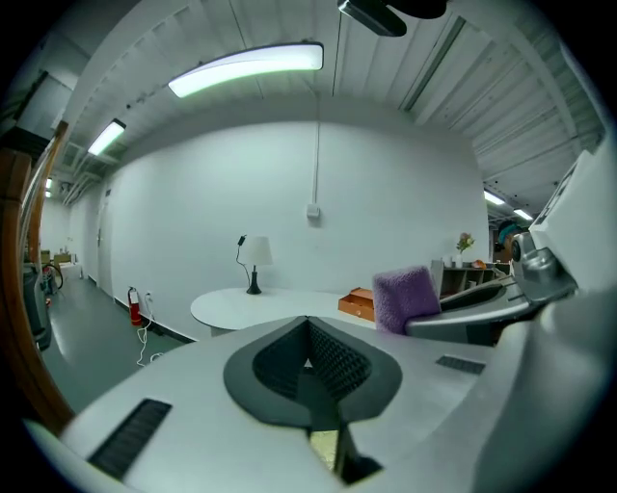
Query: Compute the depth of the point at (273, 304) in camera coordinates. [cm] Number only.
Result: 74.3
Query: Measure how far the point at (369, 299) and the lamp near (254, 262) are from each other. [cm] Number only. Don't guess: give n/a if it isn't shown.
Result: 67.0
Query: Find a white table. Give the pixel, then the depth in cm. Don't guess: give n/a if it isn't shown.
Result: (241, 306), 67.3 cm
